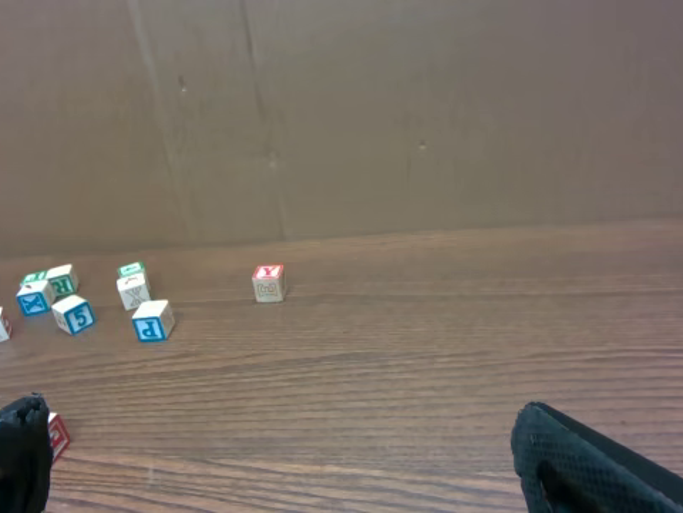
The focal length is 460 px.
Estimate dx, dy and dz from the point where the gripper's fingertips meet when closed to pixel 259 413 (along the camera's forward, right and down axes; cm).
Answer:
(26.0, -5.4, 8.8)

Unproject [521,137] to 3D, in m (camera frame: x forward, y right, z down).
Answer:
(0.551, 0.204, -0.136)

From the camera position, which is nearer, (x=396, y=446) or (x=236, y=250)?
(x=396, y=446)

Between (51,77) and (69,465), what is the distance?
0.518 metres

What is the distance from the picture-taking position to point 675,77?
0.506m

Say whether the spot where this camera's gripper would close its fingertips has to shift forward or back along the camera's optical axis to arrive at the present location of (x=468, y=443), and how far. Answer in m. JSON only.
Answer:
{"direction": "forward", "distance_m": 0.222}

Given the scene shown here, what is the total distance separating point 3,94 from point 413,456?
0.712 meters

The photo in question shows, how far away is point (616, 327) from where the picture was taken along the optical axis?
41.5 cm

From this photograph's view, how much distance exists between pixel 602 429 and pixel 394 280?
0.810 feet

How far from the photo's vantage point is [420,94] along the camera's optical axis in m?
0.541

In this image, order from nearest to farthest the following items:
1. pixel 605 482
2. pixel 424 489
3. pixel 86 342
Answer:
1. pixel 605 482
2. pixel 424 489
3. pixel 86 342

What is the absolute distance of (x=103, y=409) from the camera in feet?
1.215

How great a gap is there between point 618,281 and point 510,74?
242 millimetres

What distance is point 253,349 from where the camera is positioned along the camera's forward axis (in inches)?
16.90

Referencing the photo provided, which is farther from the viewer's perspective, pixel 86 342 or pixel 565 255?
pixel 565 255

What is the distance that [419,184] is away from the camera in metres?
0.592

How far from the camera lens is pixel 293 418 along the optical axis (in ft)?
1.141

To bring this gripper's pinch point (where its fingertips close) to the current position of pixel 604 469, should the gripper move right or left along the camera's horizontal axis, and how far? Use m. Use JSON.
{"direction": "right", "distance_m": 0.050}

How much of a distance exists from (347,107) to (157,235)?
34.8 cm

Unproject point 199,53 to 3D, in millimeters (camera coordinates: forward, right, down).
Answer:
(546, -173, -248)

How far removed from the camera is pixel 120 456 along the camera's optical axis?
324mm

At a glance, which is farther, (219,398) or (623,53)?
(623,53)

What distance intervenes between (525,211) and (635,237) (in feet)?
0.385

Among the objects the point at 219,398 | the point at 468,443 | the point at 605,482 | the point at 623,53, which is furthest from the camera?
the point at 623,53

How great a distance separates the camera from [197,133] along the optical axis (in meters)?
0.597

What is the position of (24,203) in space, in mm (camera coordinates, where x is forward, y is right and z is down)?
(694, -513, -87)

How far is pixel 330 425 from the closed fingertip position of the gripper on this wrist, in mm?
261
